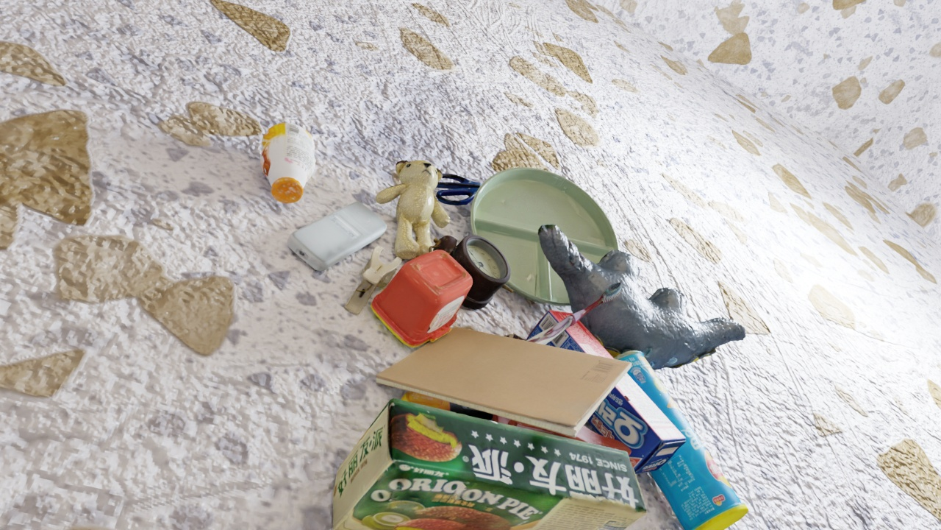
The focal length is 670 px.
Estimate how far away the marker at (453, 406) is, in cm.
68.7
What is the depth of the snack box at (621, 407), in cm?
76.5
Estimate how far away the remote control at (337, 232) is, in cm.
78.6
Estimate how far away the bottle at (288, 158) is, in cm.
79.6
